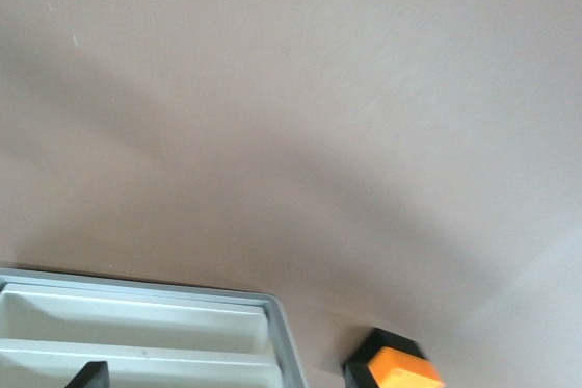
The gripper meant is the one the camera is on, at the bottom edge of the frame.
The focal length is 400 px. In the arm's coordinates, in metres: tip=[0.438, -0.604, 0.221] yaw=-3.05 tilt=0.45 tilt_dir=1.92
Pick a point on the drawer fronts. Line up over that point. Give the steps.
Drawer fronts: pixel (125, 363)
Where the gripper would land: (208, 176)
Error right in the image ≈ -0.082 m
Error up in the image ≈ -0.124 m
Image right, in the arm's axes = (cos(yaw), sin(yaw)) = (cos(-3.05), sin(-3.05)) = (-0.996, -0.091)
Image up, in the arm's axes = (-sin(yaw), cos(yaw)) = (0.091, -0.996)
Move = error right × image right + error up × image up = -0.082 × (-0.996, -0.091) + (-0.124) × (0.091, -0.996) = (0.070, 0.131) m
New position = tip + move = (0.438, -0.604) + (0.070, 0.131) = (0.508, -0.473) m
Distance to move = √(0.070² + 0.131²) = 0.149 m
Lined up before the move (within 0.02 m)? 0.149 ≥ 0.02, so no
